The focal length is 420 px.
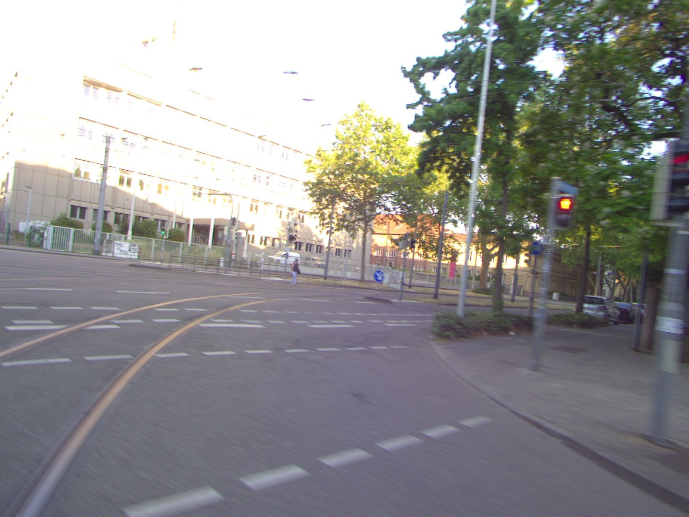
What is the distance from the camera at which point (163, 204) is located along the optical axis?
57.0m

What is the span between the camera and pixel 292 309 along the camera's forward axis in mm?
14023

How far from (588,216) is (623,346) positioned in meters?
4.93

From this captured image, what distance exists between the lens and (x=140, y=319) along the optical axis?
8.86 meters

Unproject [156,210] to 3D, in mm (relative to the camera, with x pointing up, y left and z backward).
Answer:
(6122, 24788, -56447)

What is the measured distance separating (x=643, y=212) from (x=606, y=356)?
354 cm

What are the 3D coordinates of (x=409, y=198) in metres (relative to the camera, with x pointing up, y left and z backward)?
(4.76, -5.45, -35.56)

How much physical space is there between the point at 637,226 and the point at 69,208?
55653 mm

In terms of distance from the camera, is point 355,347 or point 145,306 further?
point 145,306

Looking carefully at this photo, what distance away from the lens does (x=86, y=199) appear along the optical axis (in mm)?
50787

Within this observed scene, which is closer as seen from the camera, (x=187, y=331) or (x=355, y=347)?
(x=187, y=331)

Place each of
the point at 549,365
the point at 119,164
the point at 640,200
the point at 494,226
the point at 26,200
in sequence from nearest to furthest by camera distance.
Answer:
the point at 549,365 < the point at 640,200 < the point at 494,226 < the point at 26,200 < the point at 119,164

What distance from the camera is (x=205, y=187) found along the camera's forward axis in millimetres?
60850

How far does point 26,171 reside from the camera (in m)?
46.8

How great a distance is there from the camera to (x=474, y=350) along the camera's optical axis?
10.1 m

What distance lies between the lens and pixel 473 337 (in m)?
11.8

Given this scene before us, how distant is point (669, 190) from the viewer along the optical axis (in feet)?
14.5

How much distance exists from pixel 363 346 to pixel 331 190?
2664 centimetres

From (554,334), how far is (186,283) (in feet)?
53.6

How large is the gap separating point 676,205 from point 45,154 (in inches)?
2278

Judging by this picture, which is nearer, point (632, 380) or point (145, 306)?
point (632, 380)

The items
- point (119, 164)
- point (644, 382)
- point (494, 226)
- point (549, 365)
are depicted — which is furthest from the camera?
point (119, 164)

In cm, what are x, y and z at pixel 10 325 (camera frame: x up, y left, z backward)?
(-104, 536, -684)
